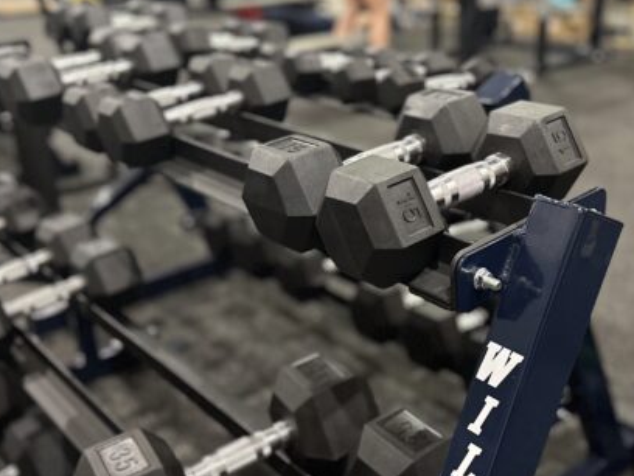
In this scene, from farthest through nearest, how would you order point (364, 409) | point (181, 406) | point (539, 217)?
1. point (181, 406)
2. point (364, 409)
3. point (539, 217)

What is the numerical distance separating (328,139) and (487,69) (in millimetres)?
462

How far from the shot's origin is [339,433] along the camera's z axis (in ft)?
3.34

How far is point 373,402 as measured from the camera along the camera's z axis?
109 cm

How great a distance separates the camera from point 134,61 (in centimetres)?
146

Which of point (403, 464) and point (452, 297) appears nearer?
point (452, 297)

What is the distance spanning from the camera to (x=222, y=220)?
215 centimetres

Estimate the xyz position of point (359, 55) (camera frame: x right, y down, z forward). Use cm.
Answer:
(8, -35, 153)

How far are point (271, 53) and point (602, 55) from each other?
401cm

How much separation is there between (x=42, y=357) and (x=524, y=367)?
2.86 feet

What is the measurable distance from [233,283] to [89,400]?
110cm

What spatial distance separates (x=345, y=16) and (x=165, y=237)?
2.67 metres

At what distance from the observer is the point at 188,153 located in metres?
1.14

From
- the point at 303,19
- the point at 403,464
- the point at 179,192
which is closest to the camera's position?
the point at 403,464

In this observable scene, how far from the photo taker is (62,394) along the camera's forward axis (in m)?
1.20

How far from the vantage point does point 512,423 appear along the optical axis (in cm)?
68

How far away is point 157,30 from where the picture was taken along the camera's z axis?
1.58 metres

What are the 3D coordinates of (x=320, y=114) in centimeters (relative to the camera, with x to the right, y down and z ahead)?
(2, -63, 403)

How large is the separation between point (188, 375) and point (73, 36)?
111 centimetres

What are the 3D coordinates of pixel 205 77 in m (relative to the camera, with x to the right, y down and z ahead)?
(-0.19, -0.27, 1.34)

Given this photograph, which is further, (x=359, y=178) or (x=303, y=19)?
(x=303, y=19)

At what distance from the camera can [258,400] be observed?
1.74 metres

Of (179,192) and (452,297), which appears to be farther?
(179,192)
